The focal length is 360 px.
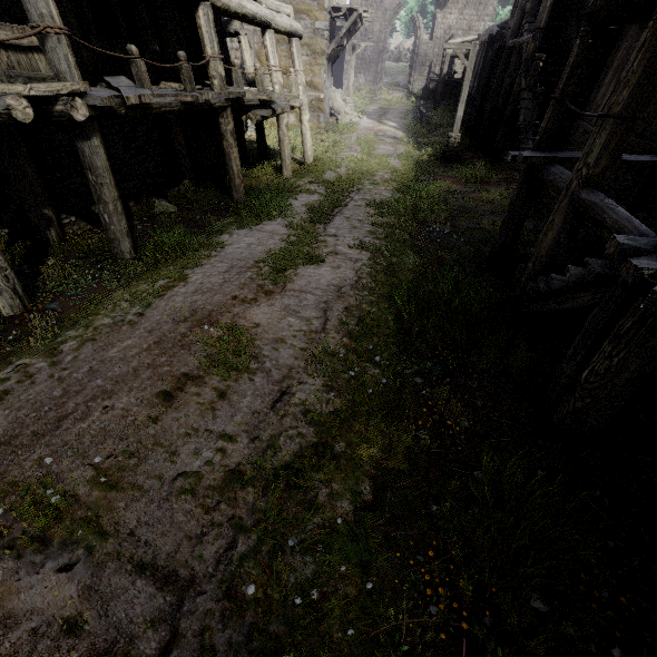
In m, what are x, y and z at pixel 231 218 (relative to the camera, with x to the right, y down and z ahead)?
(-2.61, -2.93, 9.69)

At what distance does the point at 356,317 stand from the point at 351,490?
2.82 metres

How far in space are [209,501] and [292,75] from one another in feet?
51.2

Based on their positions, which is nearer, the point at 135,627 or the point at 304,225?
the point at 135,627

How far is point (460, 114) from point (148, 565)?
20.8m

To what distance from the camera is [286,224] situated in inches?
354

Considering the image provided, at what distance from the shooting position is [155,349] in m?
4.76

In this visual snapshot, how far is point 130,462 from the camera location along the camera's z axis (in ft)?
11.0

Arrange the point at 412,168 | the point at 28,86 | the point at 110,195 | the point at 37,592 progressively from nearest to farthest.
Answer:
1. the point at 37,592
2. the point at 28,86
3. the point at 110,195
4. the point at 412,168

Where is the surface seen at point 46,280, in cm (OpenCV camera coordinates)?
(-504, -86, 650)

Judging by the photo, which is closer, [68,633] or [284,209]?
[68,633]

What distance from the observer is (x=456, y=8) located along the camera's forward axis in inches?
1496

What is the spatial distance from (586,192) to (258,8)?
1191 centimetres

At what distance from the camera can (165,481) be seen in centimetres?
319

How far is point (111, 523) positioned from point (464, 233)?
9.78 metres

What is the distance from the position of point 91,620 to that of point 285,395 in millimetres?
2376

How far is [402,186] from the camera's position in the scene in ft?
42.7

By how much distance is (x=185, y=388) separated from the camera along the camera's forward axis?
420 cm

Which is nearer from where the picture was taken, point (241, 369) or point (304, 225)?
point (241, 369)

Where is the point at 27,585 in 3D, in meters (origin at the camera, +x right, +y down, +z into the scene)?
(-2.11, 1.81, 2.51)

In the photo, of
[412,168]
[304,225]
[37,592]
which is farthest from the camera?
[412,168]

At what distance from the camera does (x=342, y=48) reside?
25.3 meters

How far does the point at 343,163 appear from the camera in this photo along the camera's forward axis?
16156 millimetres
